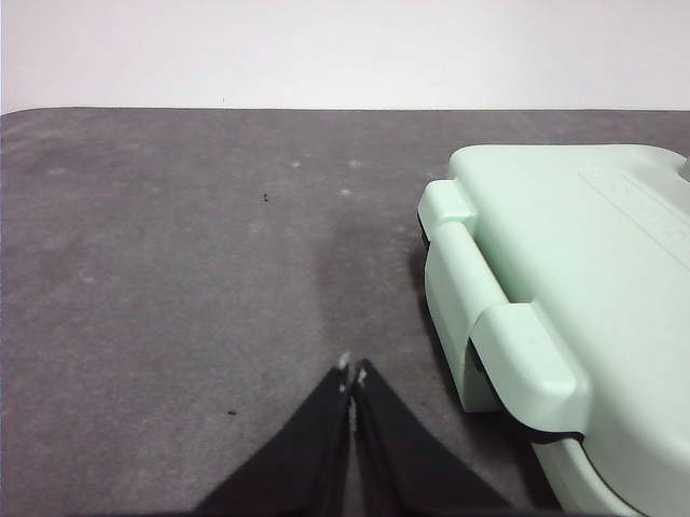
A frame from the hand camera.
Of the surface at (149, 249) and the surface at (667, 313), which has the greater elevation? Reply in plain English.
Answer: The one that's higher is the surface at (667, 313).
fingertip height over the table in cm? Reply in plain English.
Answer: The fingertips are 11.4 cm off the table.
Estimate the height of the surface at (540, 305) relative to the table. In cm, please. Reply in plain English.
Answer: The surface at (540, 305) is 8.0 cm above the table.
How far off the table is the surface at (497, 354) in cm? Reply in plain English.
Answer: The surface at (497, 354) is 6.9 cm above the table.
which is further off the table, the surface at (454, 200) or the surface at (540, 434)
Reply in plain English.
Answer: Of the surface at (454, 200) and the surface at (540, 434), the surface at (454, 200) is higher.
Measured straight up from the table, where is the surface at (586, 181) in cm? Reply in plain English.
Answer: The surface at (586, 181) is 8.8 cm above the table.
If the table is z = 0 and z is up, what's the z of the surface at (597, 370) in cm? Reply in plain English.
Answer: The surface at (597, 370) is 8.3 cm above the table.
